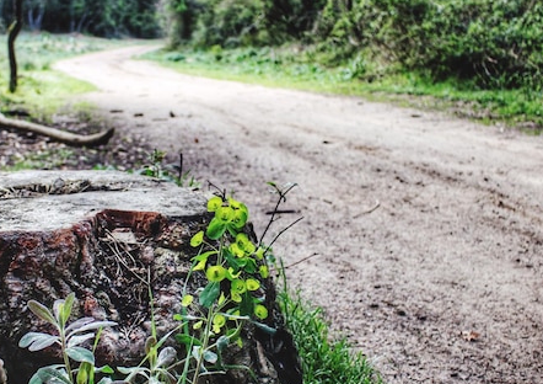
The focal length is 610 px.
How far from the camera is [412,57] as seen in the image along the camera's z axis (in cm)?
1213

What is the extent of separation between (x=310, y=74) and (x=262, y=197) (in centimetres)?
985

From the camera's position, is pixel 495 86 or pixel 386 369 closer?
pixel 386 369

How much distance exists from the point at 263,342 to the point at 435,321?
5.06 ft

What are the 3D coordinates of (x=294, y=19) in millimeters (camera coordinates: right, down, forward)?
(745, -5762, 20424)

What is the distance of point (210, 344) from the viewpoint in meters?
2.17

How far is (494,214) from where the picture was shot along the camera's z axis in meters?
4.96

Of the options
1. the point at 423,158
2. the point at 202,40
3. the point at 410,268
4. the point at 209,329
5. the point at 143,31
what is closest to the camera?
the point at 209,329

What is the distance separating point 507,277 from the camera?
13.0 ft

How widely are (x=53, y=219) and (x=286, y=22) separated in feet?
63.3

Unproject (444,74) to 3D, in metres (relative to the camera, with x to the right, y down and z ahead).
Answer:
(3.13, -2.14, 11.33)

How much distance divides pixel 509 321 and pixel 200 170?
360 cm

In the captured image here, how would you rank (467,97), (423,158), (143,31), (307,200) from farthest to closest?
1. (143,31)
2. (467,97)
3. (423,158)
4. (307,200)

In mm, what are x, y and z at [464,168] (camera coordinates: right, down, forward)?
(1919, -238, 6202)

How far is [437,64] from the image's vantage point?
11.4 metres

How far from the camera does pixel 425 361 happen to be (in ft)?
10.4

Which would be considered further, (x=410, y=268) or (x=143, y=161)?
(x=143, y=161)

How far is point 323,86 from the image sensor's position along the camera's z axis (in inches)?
494

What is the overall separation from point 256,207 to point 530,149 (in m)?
3.38

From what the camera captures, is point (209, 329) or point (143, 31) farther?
point (143, 31)

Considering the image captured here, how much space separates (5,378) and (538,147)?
6.38m

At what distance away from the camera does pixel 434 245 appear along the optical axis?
4482 millimetres

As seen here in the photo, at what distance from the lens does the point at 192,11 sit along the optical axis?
94.5 ft
